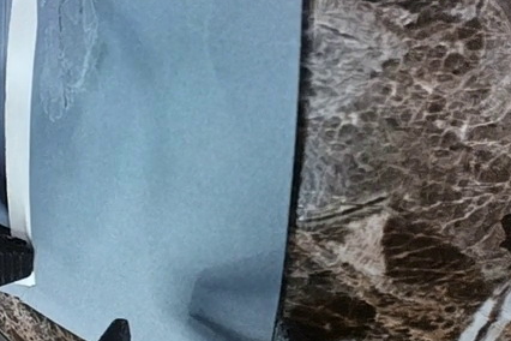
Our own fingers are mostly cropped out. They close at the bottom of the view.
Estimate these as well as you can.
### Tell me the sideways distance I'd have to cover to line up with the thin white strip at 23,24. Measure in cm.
Best guess: 6.1cm left.

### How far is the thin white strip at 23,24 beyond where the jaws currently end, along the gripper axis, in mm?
Still 70mm.

